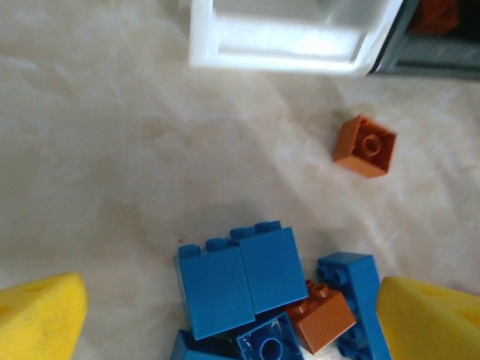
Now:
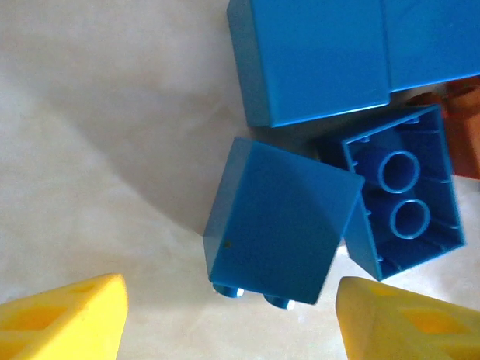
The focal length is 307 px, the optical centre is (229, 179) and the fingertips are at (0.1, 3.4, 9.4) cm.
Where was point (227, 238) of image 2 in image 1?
out of view
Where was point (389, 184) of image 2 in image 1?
[266, 358]
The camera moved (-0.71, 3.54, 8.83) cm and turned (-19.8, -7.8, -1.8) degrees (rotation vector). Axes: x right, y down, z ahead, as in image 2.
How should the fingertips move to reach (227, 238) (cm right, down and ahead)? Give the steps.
In image 1: out of view, so can't triangulate
Depth by eye ≈ 8.2 cm
Right of the camera = (x - centre x) · depth / focal length = (227 - 229) · 8.2 / 307 = -0.1 cm
Down from the camera = (y - centre y) · depth / focal length = (238 - 179) · 8.2 / 307 = 1.6 cm
From the fingertips = (right, down, depth) - fingertips = (-0.1, 1.6, 8.2) - (0.1, 3.4, 9.4) = (-0.2, -1.8, -1.2) cm
Is that point where the fingertips would close? no
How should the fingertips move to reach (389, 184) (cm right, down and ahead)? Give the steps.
In image 1: (266, 358)
Lens distortion: small
Corrected for the turn = (266, 358) rotated by (19.8, 7.8, 1.8) degrees = (299, 239)
Shift in x = 299 - 389 = -90 px
Pixels from centre = 299 - 229 = 70 px
Depth = (focal length · move right - pixels from centre · move ahead) / shift = (307 · (-0.71) - 70 · 8.83) / (-90) = (-217.97 - 618.1) / (-90) = -836.07 / (-90) = 9.3 cm
Right of the camera = (x - centre x) · depth / focal length = (389 - 229) · 9.3 / 307 = 4.8 cm
Down from the camera = (y - centre y) · depth / focal length = (184 - 179) · 9.3 / 307 = 0.2 cm
From the fingertips = (right, down, depth) - fingertips = (4.8, 0.2, 9.3) - (0.1, 3.4, 9.4) = (4.7, -3.2, -0.1) cm
Is that point where the fingertips would close? no
